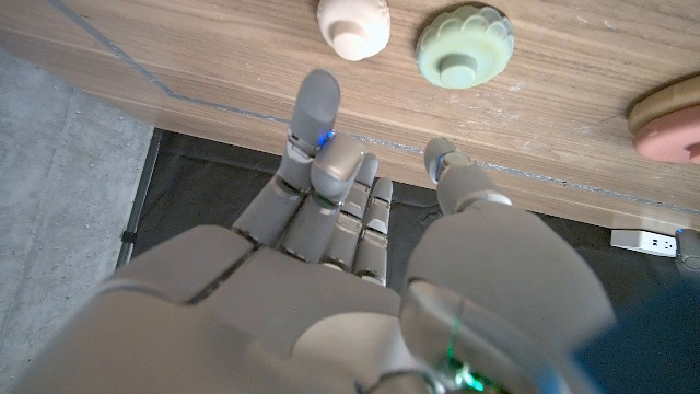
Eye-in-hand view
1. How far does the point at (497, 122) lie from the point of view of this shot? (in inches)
About 11 inches.
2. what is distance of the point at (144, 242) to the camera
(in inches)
I'd say 25 inches.
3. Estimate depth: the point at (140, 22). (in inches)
Close to 9 inches.
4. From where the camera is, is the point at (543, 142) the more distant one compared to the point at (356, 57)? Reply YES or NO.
YES
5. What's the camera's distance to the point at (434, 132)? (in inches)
Looks like 13 inches.
